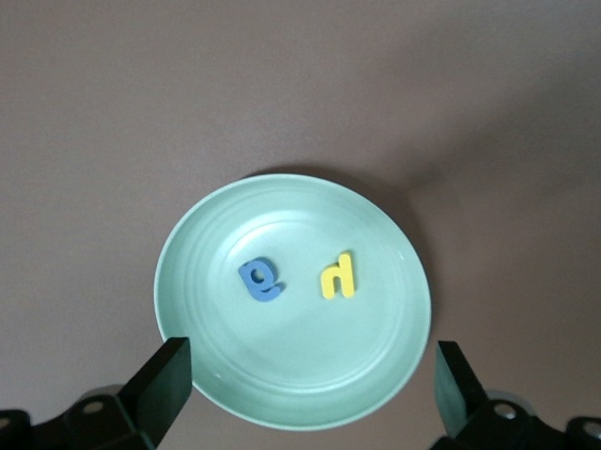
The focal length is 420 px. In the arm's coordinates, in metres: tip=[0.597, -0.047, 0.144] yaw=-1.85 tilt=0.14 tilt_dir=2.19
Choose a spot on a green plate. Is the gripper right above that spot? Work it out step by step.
Green plate: pixel (305, 371)
Spot straight below the gripper: (342, 254)
Error right in the image ≈ -0.031 m
Error up in the image ≈ -0.098 m
Image right, in the arm's axes = (cos(yaw), sin(yaw)) = (cos(-1.85), sin(-1.85)) = (-0.276, -0.961)
Image up, in the arm's axes = (-sin(yaw), cos(yaw)) = (0.961, -0.276)
Move = error right × image right + error up × image up = -0.031 × (-0.276, -0.961) + (-0.098) × (0.961, -0.276) = (-0.086, 0.057) m
Goal = tip + move = (0.597, -0.047) + (-0.086, 0.057) = (0.511, 0.010) m
Distance to move = √((-0.086)² + 0.057²) = 0.103 m
Lined up (within 0.02 m)? 0.103 ≥ 0.02, so no
